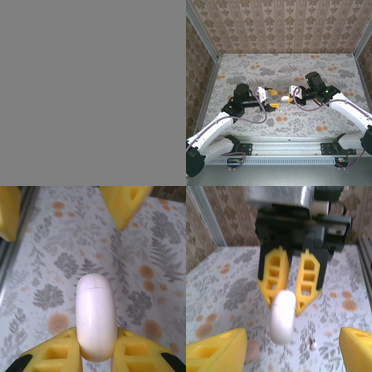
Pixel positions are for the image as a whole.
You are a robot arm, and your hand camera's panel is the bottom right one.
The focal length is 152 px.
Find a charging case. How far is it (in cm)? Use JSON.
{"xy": [282, 317], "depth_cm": 11.8}
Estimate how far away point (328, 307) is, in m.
0.41
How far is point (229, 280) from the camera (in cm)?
57.0
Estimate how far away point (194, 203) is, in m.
0.70
